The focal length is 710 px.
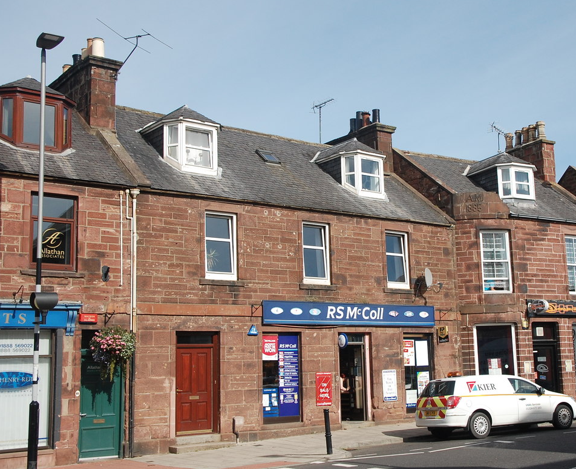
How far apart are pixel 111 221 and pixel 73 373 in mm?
3510

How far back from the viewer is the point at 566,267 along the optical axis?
24176mm

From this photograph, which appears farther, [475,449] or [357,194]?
[357,194]

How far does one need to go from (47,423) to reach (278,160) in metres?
11.1

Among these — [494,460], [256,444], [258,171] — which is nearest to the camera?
[494,460]

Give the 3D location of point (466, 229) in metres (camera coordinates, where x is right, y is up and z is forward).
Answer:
(5.83, 0.16, 23.10)

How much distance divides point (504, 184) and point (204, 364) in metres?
13.4

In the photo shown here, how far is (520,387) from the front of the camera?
59.0 feet

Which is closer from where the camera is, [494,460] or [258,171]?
[494,460]

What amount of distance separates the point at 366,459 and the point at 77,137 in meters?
10.5

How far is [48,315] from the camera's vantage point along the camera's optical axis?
14853 mm

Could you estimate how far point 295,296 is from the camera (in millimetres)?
19141

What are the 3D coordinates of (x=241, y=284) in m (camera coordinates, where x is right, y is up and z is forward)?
(-1.20, -1.28, 18.07)

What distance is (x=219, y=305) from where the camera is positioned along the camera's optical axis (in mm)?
17602

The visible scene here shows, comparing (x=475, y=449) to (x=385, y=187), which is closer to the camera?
(x=475, y=449)

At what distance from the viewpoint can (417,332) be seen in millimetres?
21637

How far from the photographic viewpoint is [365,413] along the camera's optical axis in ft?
66.6

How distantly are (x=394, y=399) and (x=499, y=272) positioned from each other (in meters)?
5.76

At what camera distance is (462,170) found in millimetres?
27618

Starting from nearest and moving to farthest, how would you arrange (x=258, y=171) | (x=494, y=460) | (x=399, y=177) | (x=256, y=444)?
(x=494, y=460)
(x=256, y=444)
(x=258, y=171)
(x=399, y=177)

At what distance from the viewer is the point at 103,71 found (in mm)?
18942

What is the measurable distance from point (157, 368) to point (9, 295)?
3741 millimetres

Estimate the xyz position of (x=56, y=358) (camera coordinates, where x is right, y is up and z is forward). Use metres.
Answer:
(-4.89, -2.62, 14.97)
